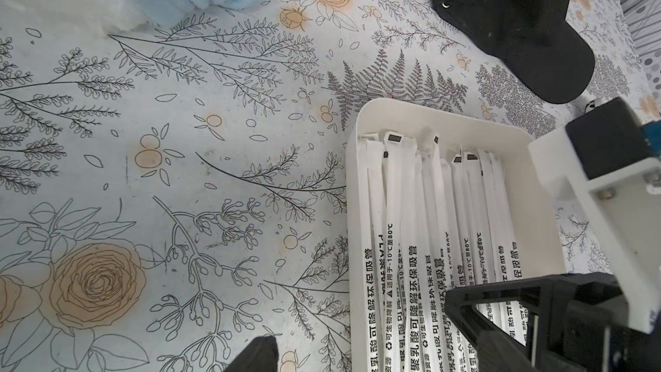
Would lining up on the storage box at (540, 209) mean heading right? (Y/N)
Y
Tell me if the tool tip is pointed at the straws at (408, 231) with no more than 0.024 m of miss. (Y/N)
N
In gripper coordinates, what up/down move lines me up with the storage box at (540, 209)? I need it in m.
down 0.057 m
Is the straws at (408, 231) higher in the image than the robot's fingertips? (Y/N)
Y
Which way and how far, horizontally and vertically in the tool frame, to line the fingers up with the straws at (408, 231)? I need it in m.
right 0.027 m / down 0.049 m
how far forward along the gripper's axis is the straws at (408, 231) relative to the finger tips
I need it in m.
0.123 m
